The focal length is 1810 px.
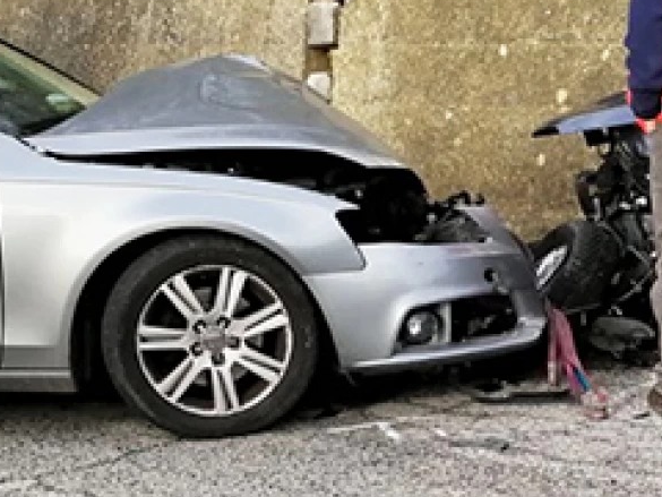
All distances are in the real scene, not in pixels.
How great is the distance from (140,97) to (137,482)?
1.55 meters

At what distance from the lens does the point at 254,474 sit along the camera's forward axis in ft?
18.7

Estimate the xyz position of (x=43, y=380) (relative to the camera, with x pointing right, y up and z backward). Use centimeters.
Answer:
(-94, -44, -615)

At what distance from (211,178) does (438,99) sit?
14.9ft

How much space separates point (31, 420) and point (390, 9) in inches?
190

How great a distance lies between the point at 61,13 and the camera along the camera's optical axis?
12.3 meters

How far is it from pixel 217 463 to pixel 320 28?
5570mm

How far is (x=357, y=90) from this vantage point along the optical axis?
10881mm

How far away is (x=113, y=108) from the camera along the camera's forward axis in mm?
6513

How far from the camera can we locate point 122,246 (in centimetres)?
604

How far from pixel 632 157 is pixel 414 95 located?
3901 millimetres

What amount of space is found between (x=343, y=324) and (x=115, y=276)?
776 mm

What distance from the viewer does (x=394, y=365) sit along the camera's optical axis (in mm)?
6091

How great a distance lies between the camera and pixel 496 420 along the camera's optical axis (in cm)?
624

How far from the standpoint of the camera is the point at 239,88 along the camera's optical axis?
674 cm

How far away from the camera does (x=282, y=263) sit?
6050mm

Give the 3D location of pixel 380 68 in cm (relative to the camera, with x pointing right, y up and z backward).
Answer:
(30, 107, -1077)

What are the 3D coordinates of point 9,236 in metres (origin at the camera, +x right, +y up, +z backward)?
(-1.03, 0.04, -6.05)
